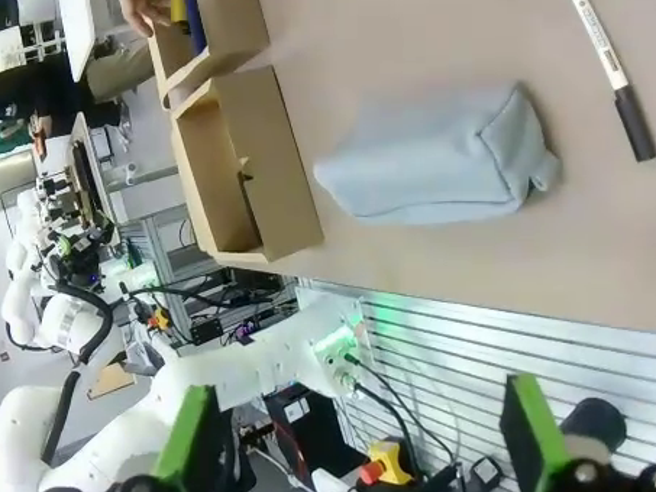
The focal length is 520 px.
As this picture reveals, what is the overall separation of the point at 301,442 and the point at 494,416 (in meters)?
1.677

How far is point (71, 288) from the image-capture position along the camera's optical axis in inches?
37.16

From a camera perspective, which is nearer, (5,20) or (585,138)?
(585,138)

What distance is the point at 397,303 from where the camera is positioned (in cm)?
84.0

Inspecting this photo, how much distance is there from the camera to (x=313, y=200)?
2.192 feet

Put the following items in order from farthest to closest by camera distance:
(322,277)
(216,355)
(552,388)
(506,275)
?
(216,355)
(322,277)
(552,388)
(506,275)

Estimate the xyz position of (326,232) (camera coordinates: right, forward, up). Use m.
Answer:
(-0.002, 0.670, 0.018)

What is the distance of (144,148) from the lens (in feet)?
14.538

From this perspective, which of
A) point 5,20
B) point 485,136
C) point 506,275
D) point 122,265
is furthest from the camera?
point 5,20

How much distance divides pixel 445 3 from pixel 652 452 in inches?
20.83

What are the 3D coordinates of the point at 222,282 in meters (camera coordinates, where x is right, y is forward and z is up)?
(-0.576, 2.794, -0.200)

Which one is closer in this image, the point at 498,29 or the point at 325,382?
the point at 498,29

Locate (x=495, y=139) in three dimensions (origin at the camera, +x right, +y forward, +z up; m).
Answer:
(0.111, 0.329, 0.071)

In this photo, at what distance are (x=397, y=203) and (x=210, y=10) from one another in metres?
0.356

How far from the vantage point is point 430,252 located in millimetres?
517

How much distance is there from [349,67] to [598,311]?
1.116 ft

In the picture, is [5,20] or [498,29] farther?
[5,20]

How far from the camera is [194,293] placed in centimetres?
235.7

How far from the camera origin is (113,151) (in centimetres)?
549.4

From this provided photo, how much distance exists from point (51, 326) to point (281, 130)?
71.4 centimetres

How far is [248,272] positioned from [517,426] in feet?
8.726

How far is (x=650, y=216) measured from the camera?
0.309 meters

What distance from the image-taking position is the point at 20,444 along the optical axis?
738mm
